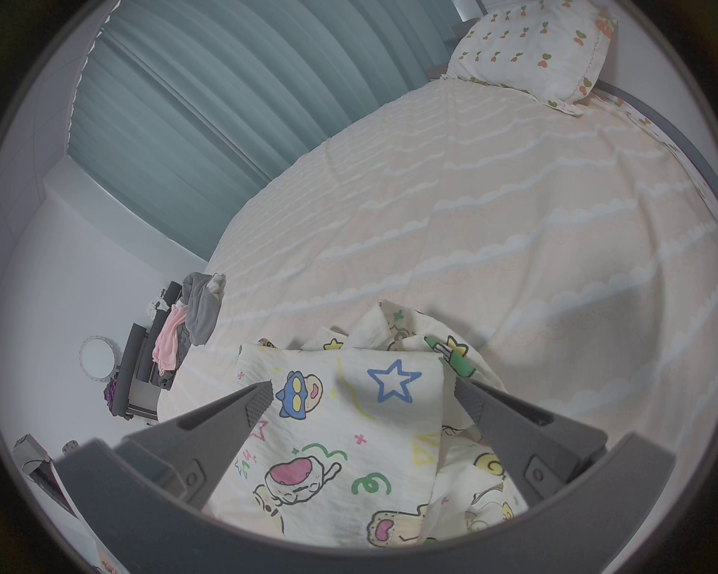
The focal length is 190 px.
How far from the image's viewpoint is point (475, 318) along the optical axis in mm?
147

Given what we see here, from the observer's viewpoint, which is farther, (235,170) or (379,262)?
(235,170)

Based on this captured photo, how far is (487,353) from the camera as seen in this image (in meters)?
0.129

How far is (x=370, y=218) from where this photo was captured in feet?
0.958

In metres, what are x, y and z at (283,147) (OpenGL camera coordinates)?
(-0.529, 0.990, -1.136)

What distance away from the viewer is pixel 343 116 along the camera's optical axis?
38.61 inches

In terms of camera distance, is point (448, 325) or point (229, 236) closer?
point (448, 325)

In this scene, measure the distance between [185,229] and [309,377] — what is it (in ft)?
8.471

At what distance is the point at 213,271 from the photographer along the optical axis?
2.703 ft

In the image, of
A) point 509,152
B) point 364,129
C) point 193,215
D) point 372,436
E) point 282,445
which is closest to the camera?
point 372,436

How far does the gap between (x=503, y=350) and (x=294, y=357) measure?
169mm

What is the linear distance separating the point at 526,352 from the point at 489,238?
0.113 m

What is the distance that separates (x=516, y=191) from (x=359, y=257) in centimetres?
21.4

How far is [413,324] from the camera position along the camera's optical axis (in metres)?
0.134

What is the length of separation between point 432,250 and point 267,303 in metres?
0.302

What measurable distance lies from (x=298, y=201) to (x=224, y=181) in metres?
1.374

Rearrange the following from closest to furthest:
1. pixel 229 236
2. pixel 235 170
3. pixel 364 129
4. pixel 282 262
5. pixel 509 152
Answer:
pixel 509 152 → pixel 282 262 → pixel 364 129 → pixel 229 236 → pixel 235 170

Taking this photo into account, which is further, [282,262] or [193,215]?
[193,215]

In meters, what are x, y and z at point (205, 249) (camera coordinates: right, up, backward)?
(-1.899, 0.470, -1.993)

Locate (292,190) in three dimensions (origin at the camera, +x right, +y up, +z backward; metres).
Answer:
(-0.241, 0.358, -0.650)

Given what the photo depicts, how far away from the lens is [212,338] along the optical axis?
0.452 meters

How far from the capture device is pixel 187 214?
1526mm

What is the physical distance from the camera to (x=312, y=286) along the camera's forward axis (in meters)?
0.289
